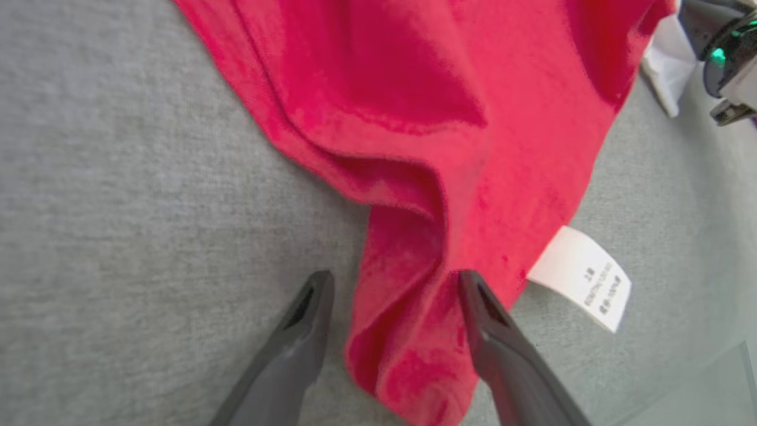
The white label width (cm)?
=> 3.2 centimetres
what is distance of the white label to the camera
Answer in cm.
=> 10.8 centimetres
